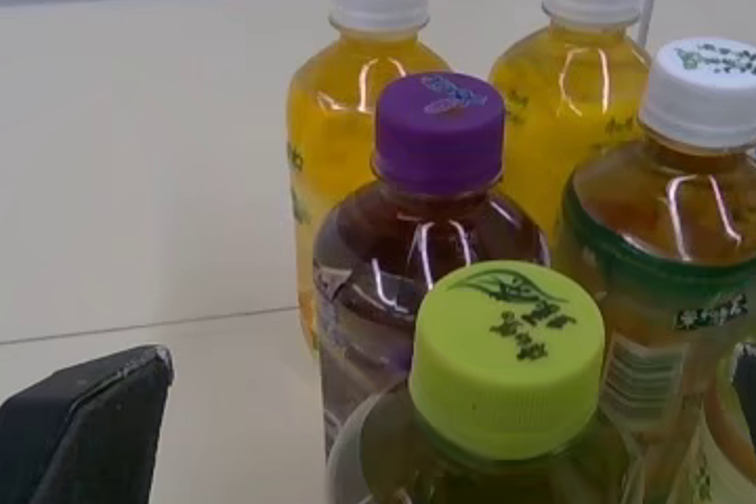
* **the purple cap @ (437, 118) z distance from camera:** 181 millimetres
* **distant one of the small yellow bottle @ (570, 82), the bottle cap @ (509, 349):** the small yellow bottle
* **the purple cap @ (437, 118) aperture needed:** 28 millimetres
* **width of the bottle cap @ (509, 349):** 28 millimetres
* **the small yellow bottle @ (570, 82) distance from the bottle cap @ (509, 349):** 162 millimetres
